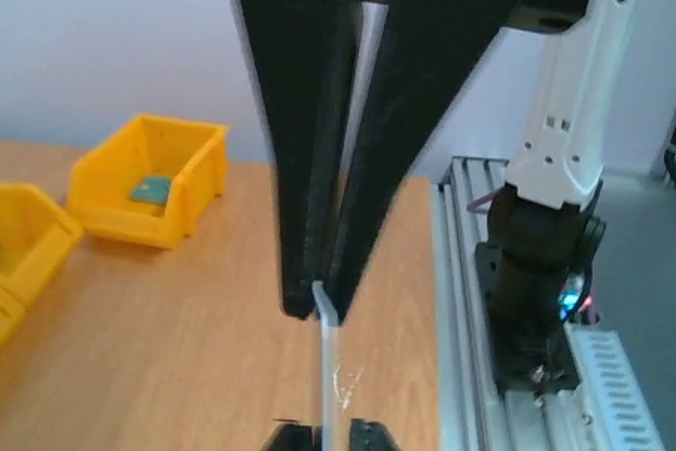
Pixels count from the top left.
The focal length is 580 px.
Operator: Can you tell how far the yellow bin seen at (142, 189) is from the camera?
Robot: Somewhere near 70.4cm.
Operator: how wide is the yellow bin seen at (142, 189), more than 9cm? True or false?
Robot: True.
